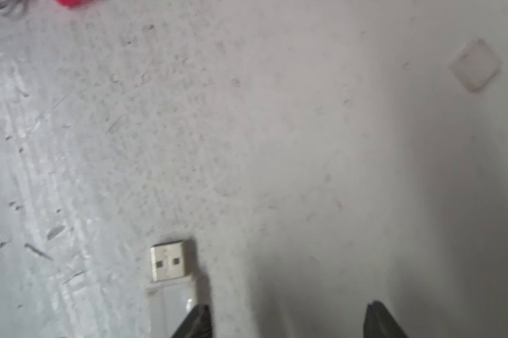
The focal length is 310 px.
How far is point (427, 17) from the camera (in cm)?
15.0
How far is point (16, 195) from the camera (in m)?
0.117
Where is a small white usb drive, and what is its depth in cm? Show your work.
Pixel: (173, 299)
Endpoints: (147, 299), (197, 296)
Apparent span = sqrt((197 - 147)^2 + (299 - 296)^2) = 50 px
True span: about 1.9 cm
Distance from the camera = focal length * true span / apparent span = 310 * 1.9 / 50 = 11.8 cm
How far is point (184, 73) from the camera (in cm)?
13.0
